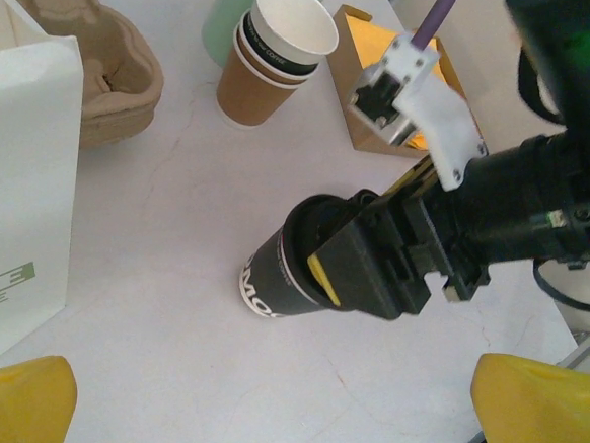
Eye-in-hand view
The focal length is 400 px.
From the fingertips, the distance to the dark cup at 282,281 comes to 19 centimetres.
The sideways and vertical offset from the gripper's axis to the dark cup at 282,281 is 1 centimetre right and 9 centimetres down.
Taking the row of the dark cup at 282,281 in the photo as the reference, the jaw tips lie below it.
